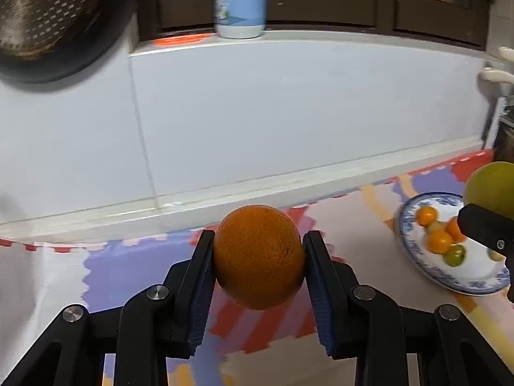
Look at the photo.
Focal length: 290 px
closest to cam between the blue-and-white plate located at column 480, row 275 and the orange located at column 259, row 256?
the orange

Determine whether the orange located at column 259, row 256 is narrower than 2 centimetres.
no

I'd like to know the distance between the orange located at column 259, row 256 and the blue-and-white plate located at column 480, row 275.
about 14.8 inches

